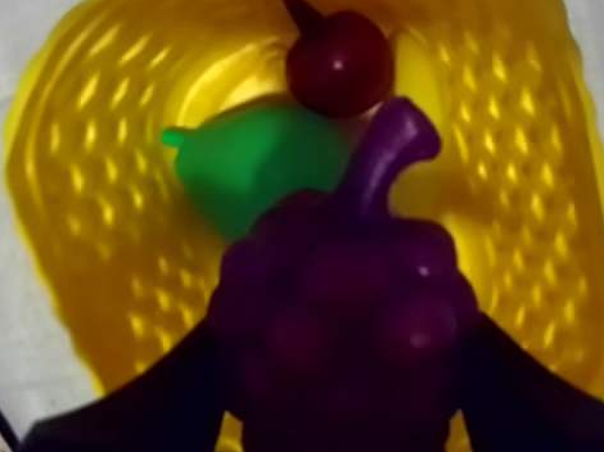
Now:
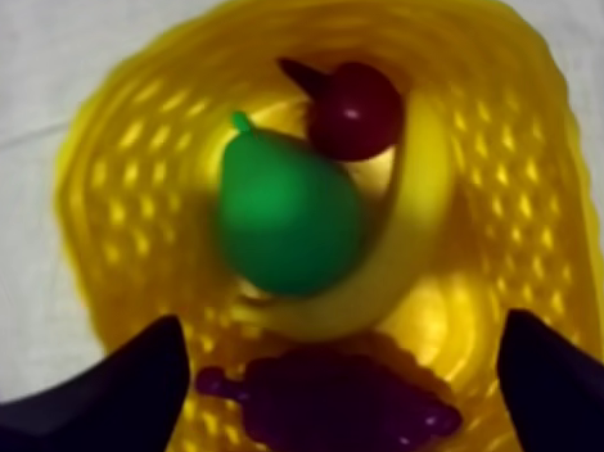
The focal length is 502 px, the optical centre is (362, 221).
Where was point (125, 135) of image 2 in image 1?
[81, 92]
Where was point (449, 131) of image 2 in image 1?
[436, 68]
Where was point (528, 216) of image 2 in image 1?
[525, 152]
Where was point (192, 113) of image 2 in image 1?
[154, 63]
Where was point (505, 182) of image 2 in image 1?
[498, 116]
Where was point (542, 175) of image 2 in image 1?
[540, 108]
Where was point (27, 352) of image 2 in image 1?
[9, 333]
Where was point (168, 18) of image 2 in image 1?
out of view
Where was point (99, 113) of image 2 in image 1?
[48, 71]
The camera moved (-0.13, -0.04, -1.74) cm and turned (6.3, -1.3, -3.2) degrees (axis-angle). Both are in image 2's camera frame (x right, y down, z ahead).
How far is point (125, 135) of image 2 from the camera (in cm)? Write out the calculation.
In image 1: (81, 92)
Lens distortion: too large to triangulate
Depth: about 17.2 cm
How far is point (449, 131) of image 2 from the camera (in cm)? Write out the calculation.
In image 1: (436, 68)
Lens distortion: too large to triangulate
Depth: about 23.7 cm
